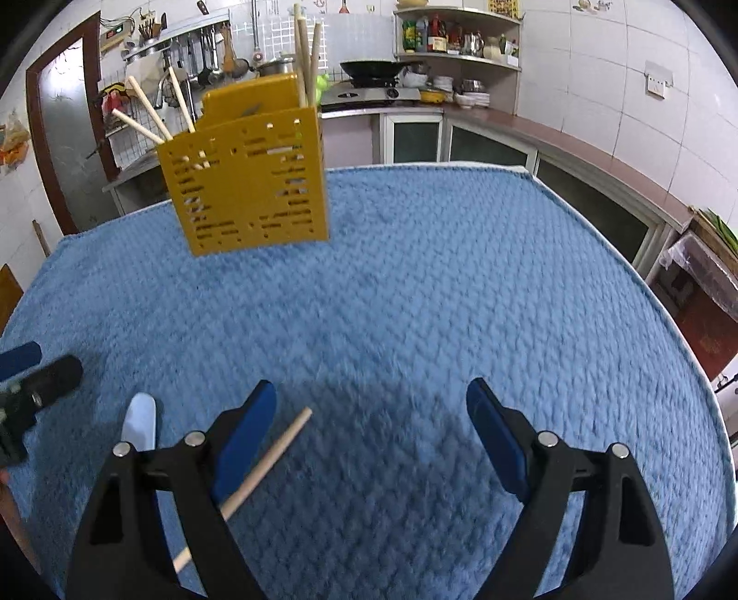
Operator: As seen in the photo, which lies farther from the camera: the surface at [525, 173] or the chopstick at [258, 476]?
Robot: The surface at [525, 173]
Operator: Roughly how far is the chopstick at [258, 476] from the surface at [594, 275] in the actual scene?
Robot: 33.9 centimeters
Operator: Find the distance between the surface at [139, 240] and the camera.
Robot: 30.0 centimeters
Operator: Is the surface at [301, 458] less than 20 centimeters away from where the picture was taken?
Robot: Yes
